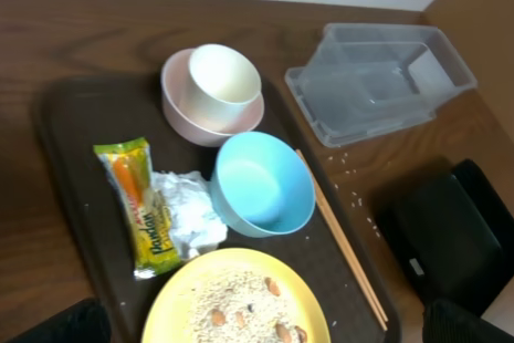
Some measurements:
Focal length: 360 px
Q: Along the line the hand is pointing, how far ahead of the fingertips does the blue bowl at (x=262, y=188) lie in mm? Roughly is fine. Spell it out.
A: Three hundred twelve millimetres.
